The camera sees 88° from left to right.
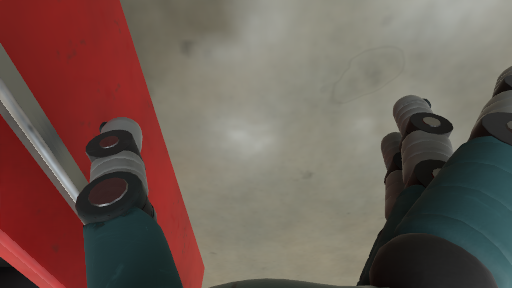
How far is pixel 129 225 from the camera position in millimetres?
85

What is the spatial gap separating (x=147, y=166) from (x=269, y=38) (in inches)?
33.13

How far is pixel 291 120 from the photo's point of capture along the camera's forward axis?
123.8 cm

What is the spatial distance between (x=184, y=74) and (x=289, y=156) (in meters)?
0.65

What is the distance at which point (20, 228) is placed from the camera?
144 mm

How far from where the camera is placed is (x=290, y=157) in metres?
1.39

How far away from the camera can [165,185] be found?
353 mm

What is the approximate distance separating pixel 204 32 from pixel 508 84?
1.03 m

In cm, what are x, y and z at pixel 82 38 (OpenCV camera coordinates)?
(-12.8, -7.8, 19.5)

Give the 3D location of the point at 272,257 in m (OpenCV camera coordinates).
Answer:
(0.128, 0.878, 2.042)

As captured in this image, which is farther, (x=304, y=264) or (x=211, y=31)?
(x=304, y=264)

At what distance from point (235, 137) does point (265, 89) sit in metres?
0.30

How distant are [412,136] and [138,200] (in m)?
0.11

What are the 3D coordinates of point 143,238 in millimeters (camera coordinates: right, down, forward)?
(-35, 30, 83)

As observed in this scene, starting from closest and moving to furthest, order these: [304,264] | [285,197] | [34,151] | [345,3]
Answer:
[34,151]
[345,3]
[285,197]
[304,264]

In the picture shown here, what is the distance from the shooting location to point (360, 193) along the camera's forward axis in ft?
5.10

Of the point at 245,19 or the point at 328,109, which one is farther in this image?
the point at 328,109

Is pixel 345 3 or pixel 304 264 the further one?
pixel 304 264

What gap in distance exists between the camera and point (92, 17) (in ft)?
0.68

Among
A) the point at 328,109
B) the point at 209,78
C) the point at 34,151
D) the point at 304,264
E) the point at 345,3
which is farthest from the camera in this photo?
the point at 304,264

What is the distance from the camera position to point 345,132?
1276 mm

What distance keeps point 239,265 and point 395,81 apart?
176.4 centimetres

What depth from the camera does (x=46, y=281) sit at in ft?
0.54
